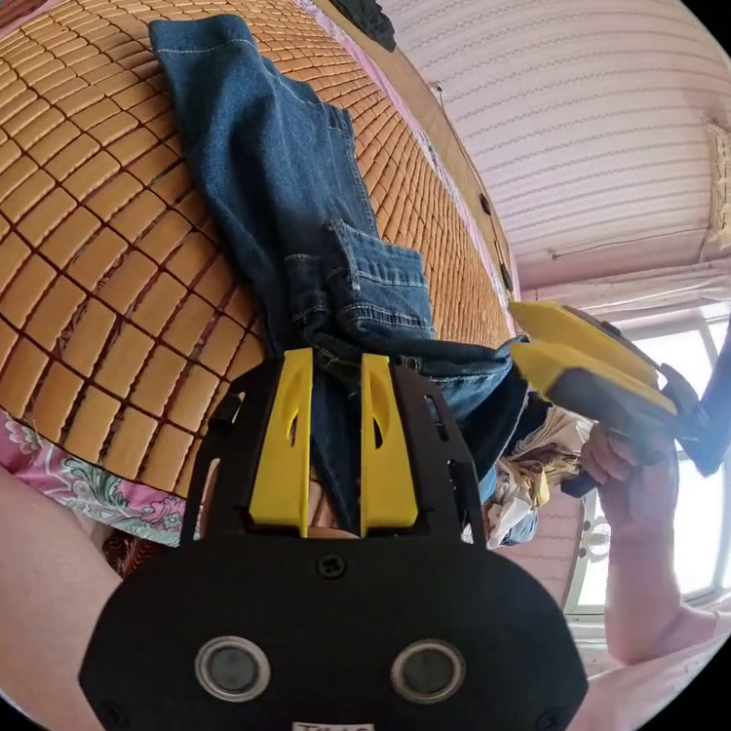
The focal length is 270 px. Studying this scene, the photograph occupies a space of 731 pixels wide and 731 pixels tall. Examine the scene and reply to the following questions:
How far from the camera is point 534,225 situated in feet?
5.940

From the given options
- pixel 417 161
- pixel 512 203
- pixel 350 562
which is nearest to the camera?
pixel 350 562

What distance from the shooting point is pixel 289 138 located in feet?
0.700

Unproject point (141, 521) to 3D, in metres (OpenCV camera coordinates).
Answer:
(-0.152, 0.113, 0.132)

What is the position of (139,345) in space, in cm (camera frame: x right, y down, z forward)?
(-13.4, -1.0, 12.8)

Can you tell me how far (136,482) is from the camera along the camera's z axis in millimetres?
121

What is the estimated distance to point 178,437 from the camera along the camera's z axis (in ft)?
0.473

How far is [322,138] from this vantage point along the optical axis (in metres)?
0.263

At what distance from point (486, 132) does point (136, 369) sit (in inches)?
84.71

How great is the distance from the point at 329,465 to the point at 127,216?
24.1 centimetres

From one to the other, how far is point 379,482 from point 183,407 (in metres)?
0.141

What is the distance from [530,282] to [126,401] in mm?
2864

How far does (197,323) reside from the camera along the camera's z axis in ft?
0.523

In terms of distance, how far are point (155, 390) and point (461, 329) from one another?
630mm

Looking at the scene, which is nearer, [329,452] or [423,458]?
[423,458]

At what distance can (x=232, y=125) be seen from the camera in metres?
0.149

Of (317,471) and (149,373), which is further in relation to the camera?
(317,471)

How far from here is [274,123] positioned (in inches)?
6.59

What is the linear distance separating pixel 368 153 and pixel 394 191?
0.081 metres

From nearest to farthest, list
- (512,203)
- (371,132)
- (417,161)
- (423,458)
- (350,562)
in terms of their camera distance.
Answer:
(350,562), (423,458), (371,132), (417,161), (512,203)

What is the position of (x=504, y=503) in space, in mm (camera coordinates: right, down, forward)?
(416, 409, 703)

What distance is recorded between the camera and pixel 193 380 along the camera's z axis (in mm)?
155

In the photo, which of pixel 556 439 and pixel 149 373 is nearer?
pixel 149 373
